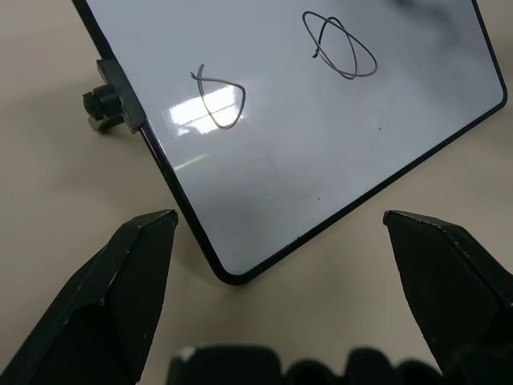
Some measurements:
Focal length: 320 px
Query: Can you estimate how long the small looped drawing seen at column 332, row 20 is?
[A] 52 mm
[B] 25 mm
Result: [A] 52 mm
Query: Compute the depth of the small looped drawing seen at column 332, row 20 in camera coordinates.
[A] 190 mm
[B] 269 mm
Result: [A] 190 mm
